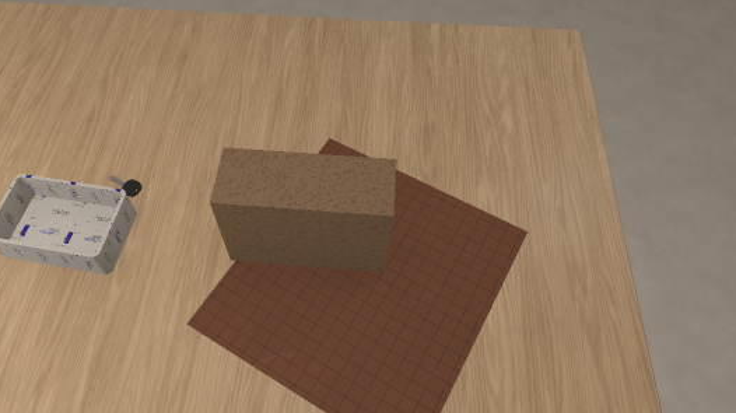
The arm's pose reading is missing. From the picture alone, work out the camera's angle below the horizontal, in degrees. 58
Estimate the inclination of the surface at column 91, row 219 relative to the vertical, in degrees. 90
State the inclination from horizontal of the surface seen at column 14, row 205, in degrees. 90
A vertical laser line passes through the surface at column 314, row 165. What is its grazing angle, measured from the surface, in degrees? 90
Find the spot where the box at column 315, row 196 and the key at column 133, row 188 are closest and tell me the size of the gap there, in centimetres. 14.4
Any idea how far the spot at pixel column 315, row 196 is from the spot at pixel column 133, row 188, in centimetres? 30.7
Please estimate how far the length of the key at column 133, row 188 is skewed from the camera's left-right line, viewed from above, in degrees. 28
